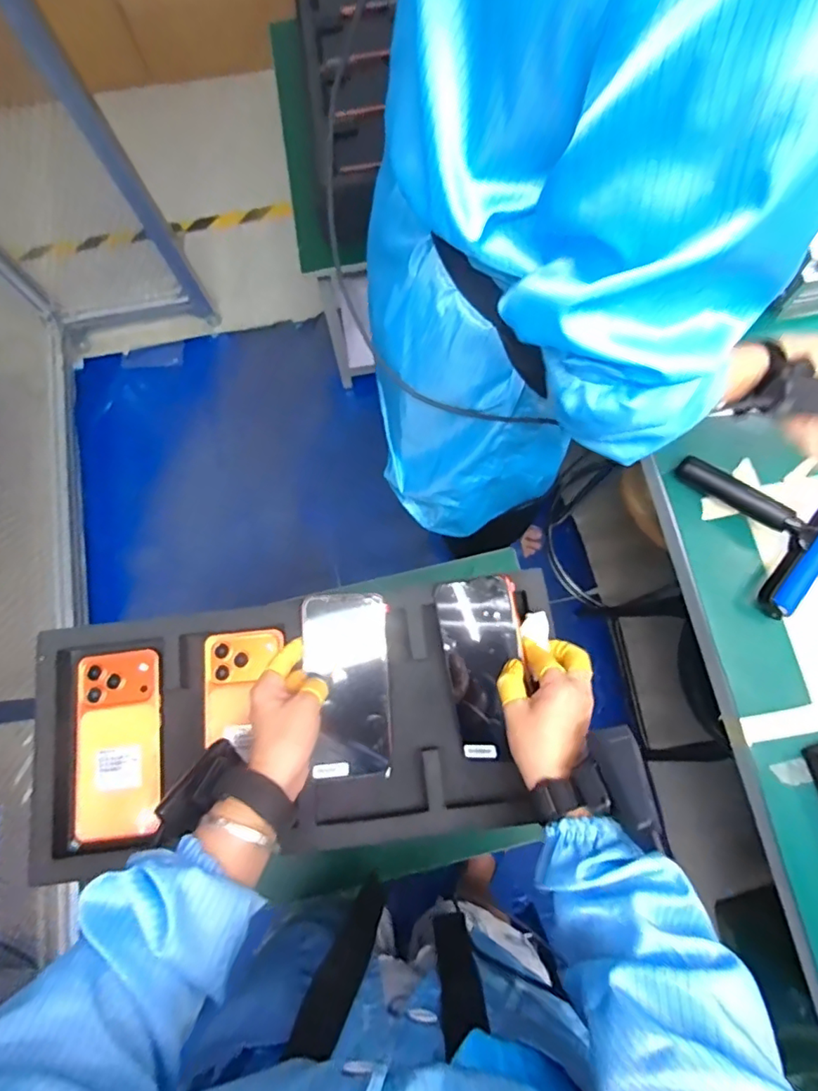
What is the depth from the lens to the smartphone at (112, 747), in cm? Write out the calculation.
Opposite edges: (117, 652), (117, 842)
True span across the line of sight ≈ 17.7 cm
Apparent span = 842 - 652 = 190 px
Focal length ≈ 540 px
Depth = focal length * true span / apparent span = 540 * 17.7 / 190 = 50.3 cm
